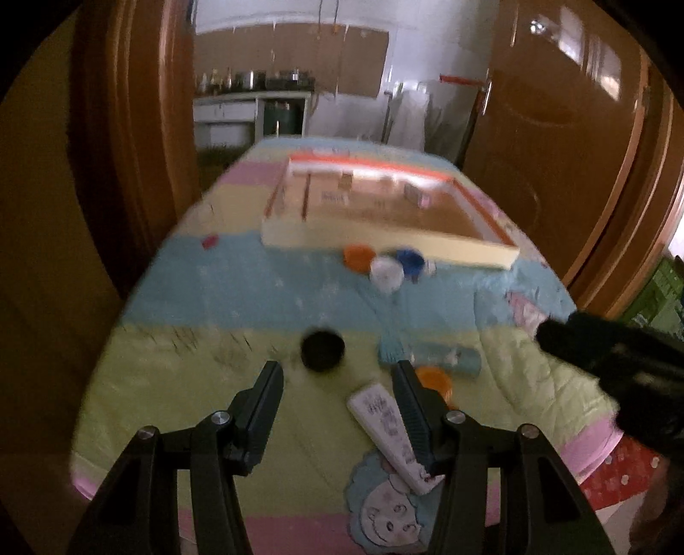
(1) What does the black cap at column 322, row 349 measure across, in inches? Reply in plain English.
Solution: Around 1.2 inches across.
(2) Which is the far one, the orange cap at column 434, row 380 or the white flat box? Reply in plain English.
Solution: The orange cap is the farther one.
